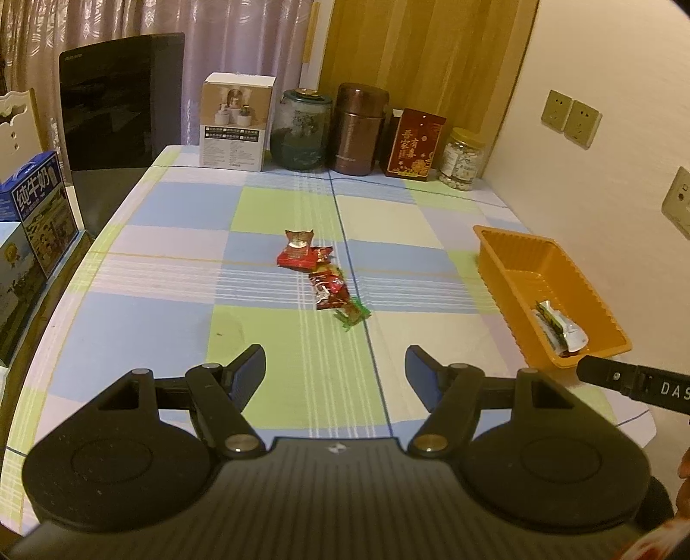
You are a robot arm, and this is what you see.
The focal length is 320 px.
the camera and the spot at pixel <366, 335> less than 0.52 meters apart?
Yes.
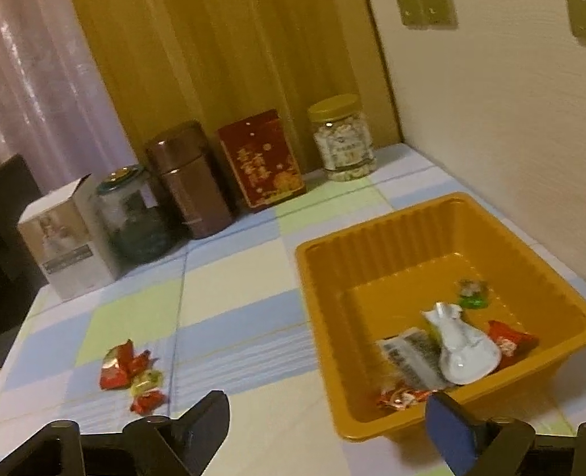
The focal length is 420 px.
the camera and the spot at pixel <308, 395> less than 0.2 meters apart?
No.
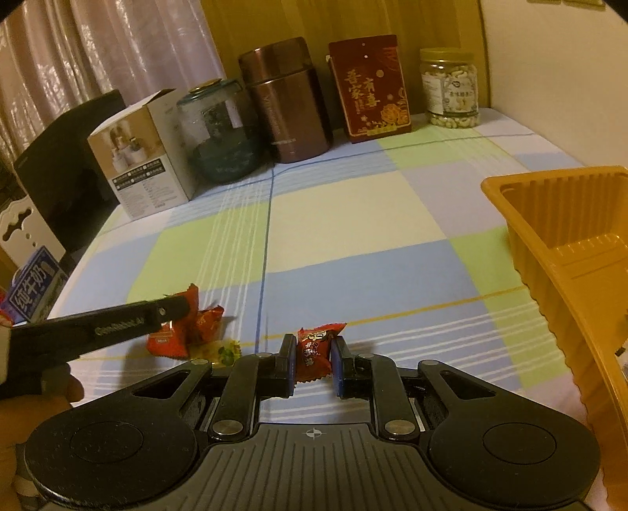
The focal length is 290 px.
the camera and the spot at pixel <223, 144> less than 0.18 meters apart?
No.
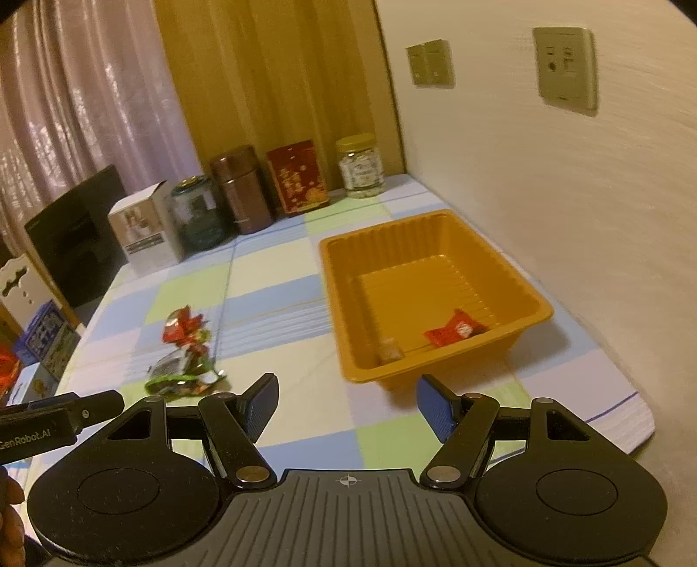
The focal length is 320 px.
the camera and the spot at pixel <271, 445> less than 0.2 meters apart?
No.
